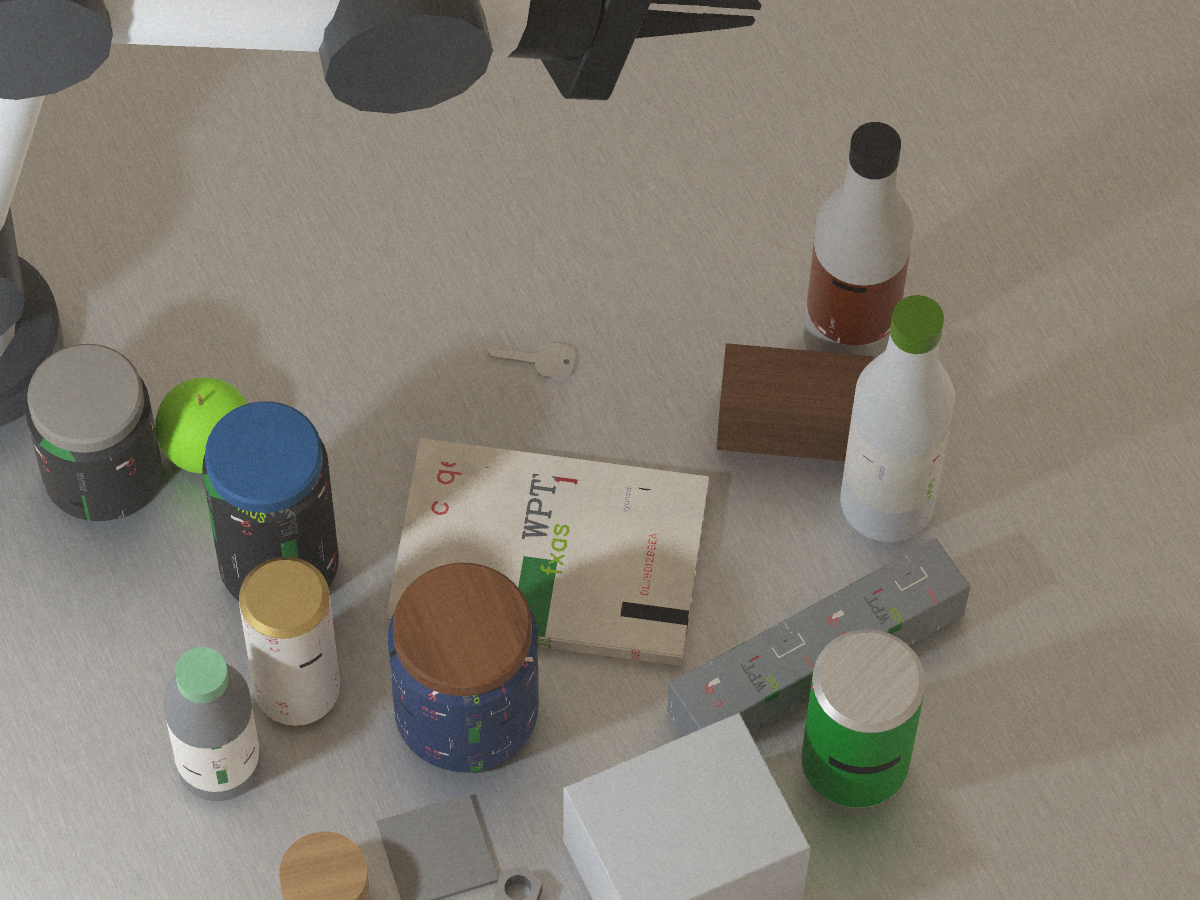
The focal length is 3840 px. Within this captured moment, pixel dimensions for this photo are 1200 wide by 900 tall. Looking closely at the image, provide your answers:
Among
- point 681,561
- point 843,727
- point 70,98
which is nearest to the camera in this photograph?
point 843,727

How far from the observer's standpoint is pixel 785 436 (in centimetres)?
242.5

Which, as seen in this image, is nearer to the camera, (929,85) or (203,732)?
(203,732)

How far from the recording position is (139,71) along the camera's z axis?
2.58 meters

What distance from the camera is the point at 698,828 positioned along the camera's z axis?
223.7 centimetres

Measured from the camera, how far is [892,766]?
2286 millimetres

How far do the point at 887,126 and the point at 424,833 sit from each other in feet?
1.67

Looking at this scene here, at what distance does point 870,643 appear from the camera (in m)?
2.25

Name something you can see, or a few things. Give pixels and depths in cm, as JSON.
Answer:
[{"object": "book", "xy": [563, 542], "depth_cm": 240.2}, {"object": "jar", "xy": [464, 667], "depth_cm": 224.0}]

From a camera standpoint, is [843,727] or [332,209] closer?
[843,727]

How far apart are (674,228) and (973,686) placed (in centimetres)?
37.6

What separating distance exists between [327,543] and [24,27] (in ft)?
1.35

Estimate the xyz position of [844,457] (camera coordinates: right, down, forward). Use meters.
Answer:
(0.155, 0.005, 2.442)

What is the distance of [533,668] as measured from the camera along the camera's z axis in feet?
7.46

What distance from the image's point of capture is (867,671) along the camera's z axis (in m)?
2.24

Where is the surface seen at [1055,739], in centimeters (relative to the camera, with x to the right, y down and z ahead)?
(27.9, 17.8, 235.7)

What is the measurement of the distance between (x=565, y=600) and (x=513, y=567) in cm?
4.0

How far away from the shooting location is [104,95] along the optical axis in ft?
8.43
